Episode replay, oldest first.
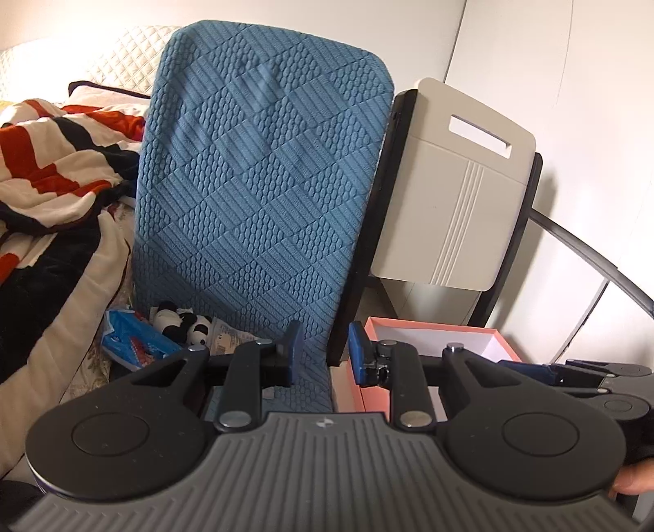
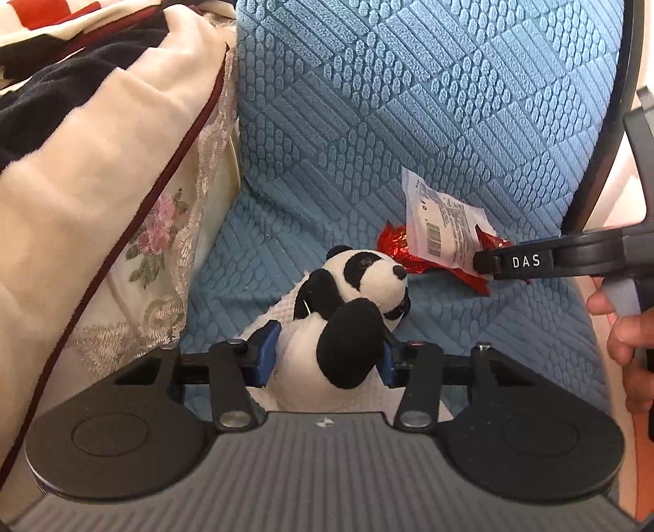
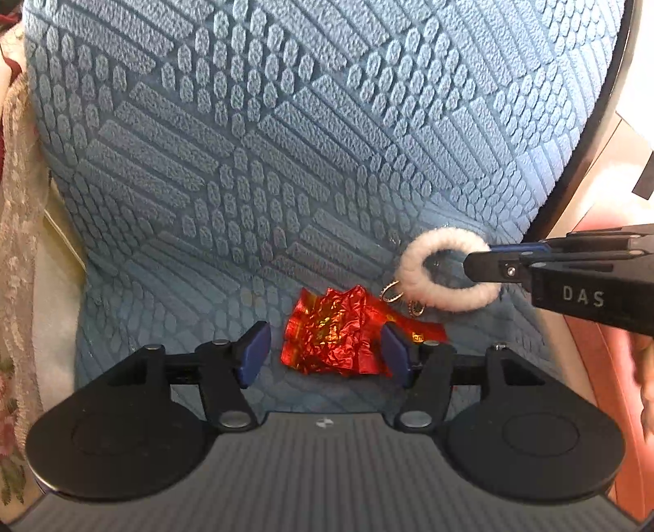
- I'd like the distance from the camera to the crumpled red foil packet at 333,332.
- approx. 0.159m
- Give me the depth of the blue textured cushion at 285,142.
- approx. 0.147m
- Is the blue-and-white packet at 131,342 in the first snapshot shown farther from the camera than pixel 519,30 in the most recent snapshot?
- yes
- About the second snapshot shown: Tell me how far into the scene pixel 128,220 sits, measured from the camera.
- approx. 0.139m
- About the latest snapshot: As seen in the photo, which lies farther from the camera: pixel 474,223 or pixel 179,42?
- pixel 474,223
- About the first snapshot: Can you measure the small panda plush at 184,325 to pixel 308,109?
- approx. 0.383m
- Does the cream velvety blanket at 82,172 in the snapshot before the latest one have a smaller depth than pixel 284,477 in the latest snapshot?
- no
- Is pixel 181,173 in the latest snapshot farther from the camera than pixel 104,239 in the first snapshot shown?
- no
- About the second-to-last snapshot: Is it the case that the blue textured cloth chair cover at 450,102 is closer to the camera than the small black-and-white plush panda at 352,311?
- no
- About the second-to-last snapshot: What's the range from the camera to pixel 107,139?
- approx. 0.120m
